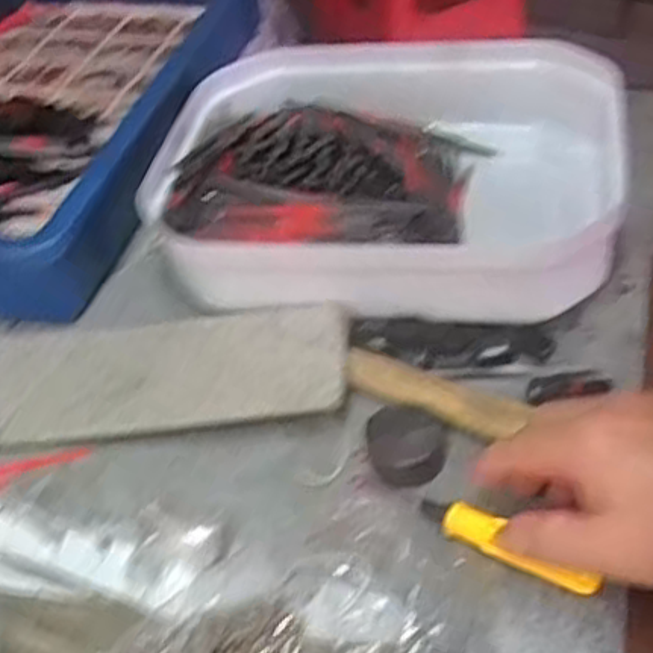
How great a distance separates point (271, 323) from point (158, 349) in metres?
0.067

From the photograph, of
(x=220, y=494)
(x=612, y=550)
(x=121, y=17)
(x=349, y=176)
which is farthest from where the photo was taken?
(x=121, y=17)

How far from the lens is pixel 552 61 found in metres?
0.589

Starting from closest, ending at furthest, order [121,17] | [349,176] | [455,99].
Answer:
[349,176] → [455,99] → [121,17]

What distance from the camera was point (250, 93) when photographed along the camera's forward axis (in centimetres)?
62.5

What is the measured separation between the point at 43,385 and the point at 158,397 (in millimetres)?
77

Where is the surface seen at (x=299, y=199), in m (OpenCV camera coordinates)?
(-0.016, -0.074, 0.527)

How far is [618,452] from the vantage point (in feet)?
1.108

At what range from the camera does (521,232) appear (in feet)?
1.933

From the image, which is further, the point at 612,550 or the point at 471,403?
the point at 471,403

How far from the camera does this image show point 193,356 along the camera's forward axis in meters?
0.508

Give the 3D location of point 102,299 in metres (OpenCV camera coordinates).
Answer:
(-0.143, -0.018, 0.585)

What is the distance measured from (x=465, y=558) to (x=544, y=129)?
326mm

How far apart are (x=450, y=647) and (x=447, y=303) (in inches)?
7.11

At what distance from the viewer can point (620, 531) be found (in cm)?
33.7

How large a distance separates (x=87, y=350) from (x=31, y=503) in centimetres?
9.7

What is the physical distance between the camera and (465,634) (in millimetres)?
383

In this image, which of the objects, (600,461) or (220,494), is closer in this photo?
(600,461)

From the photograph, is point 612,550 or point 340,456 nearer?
point 612,550

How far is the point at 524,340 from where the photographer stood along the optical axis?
49.1cm

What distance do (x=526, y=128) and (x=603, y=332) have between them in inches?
7.41

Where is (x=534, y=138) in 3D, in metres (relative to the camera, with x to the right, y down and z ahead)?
(0.142, -0.129, 0.619)

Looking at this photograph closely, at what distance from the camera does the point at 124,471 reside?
1.552 ft
